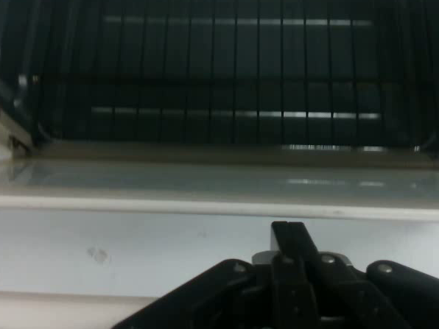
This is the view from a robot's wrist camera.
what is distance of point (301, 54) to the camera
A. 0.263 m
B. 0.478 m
B. 0.478 m
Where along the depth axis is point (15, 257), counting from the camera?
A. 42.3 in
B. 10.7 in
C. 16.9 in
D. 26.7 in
C. 16.9 in
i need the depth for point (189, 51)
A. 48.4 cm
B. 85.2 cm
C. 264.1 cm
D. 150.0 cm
A. 48.4 cm
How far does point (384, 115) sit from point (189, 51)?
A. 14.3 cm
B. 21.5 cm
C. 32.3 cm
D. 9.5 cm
B. 21.5 cm
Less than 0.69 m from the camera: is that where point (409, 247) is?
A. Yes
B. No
A. Yes
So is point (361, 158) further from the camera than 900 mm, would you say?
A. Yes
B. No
B. No
